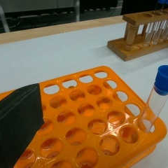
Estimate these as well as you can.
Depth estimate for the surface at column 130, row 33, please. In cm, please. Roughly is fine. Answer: 29 centimetres.
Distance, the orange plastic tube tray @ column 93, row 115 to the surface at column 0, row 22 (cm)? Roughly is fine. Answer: 211 centimetres.
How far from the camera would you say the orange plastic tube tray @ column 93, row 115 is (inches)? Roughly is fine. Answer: 6 inches.
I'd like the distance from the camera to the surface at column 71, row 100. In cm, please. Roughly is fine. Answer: 17 centimetres.
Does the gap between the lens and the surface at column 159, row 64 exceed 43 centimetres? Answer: No.
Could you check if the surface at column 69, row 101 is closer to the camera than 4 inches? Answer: No.
